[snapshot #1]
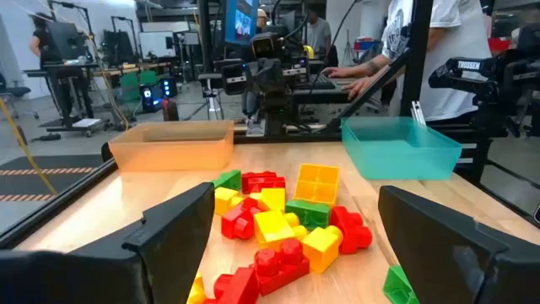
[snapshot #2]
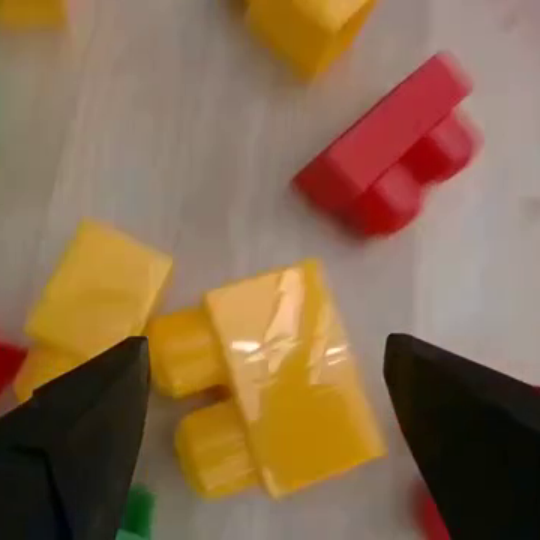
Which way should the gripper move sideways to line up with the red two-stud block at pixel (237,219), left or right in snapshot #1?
left
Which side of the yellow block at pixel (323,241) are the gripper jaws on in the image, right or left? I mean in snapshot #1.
left
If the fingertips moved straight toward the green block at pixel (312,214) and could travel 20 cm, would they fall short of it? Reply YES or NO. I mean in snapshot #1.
YES
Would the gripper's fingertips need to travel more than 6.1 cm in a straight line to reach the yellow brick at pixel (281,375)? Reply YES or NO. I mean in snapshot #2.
NO
